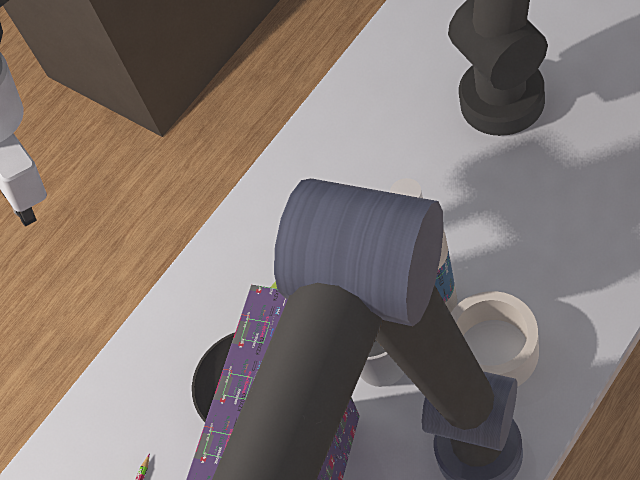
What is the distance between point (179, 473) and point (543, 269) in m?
0.46

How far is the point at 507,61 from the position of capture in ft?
4.03

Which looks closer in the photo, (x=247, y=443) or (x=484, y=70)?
(x=247, y=443)

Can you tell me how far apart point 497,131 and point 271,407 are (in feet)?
2.69

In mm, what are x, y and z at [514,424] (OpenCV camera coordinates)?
(197, 187, 1120)

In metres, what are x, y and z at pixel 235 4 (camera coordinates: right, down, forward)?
(-0.173, -0.483, 2.261)

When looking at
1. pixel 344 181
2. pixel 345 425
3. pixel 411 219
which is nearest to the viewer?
pixel 411 219

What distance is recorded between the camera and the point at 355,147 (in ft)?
4.50

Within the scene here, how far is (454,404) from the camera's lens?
0.89 m

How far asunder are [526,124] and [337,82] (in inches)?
10.12

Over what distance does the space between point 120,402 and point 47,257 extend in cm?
97.0

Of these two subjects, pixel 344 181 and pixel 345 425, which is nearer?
pixel 345 425

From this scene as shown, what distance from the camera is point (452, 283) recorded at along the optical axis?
1.19 meters

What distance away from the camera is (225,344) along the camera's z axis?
4.081 feet

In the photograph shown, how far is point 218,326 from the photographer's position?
1281 mm

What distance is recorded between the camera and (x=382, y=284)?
0.56 m

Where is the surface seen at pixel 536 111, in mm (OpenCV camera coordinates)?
(259, -154, 1322)

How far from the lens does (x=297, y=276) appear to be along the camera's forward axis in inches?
22.88

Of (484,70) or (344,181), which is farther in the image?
(344,181)

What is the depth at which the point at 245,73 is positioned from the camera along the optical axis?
230.5 centimetres

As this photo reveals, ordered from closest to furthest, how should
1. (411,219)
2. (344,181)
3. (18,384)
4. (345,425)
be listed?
1. (411,219)
2. (345,425)
3. (344,181)
4. (18,384)

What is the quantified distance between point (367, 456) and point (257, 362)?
0.29m

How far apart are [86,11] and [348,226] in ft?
4.95
